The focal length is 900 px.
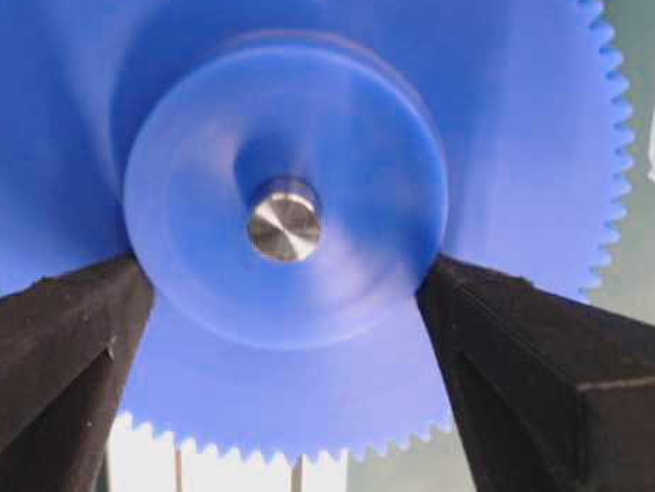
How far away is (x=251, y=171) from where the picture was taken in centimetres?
14.7

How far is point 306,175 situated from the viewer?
148 mm

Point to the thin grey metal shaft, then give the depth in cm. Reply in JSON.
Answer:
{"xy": [283, 217], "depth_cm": 14.3}

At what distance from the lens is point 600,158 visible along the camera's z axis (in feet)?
0.52

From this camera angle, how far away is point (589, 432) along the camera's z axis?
0.10m

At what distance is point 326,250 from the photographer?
15.2cm

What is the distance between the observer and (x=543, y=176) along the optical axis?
0.526ft

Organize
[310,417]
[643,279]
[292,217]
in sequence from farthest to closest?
[643,279] > [310,417] > [292,217]

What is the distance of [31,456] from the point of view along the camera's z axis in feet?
0.42

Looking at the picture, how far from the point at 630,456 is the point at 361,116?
7.2cm

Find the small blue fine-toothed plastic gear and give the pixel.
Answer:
(288,61)

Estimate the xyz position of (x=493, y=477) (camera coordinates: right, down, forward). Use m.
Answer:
(0.025, 0.034, 0.134)

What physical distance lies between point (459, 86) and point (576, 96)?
20 millimetres

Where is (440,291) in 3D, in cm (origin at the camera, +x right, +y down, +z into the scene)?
(1.9, 0.8, 15.1)

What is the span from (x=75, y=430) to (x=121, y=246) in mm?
39

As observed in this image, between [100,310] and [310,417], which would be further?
[310,417]

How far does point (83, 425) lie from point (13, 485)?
0.01 metres

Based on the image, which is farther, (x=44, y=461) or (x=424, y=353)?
(x=424, y=353)

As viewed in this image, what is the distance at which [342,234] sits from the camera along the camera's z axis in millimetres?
151
